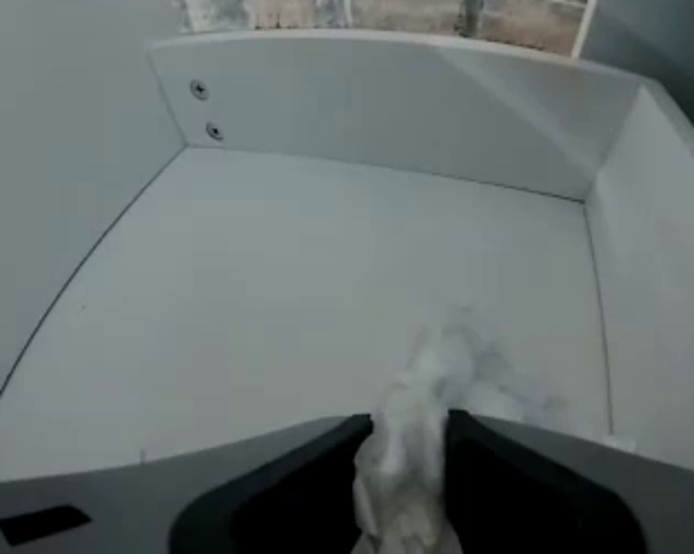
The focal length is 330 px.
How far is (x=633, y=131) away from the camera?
113mm

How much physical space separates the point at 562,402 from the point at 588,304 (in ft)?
0.172

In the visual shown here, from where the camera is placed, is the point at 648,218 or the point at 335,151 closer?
the point at 648,218

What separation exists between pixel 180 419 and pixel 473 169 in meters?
0.195

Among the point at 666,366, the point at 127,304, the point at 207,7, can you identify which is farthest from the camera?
the point at 207,7

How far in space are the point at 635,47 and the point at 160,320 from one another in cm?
28.0

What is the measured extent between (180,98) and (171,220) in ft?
0.280

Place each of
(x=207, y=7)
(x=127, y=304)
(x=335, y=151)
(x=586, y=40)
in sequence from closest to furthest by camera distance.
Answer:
1. (x=586, y=40)
2. (x=127, y=304)
3. (x=335, y=151)
4. (x=207, y=7)

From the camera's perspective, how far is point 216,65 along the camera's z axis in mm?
177

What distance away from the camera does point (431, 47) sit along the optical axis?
0.133m

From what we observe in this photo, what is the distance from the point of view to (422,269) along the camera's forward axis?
6.34 inches

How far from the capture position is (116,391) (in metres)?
0.146

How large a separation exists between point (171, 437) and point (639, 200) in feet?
0.734

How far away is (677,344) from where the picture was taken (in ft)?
0.256

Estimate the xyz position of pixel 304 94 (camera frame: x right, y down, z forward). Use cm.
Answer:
(-2.6, -10.2, 17.5)

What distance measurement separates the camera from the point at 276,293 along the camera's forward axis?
164mm

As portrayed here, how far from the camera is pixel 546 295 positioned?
0.473ft

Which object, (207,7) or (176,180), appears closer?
(176,180)

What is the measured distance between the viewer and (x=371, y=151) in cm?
19.3

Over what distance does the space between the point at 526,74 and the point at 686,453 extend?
0.542ft

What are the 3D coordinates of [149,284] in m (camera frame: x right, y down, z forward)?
(-0.107, 0.005, 0.175)

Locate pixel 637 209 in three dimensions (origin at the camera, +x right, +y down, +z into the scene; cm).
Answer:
(12.3, -2.8, 10.9)

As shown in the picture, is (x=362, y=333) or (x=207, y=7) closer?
(x=362, y=333)
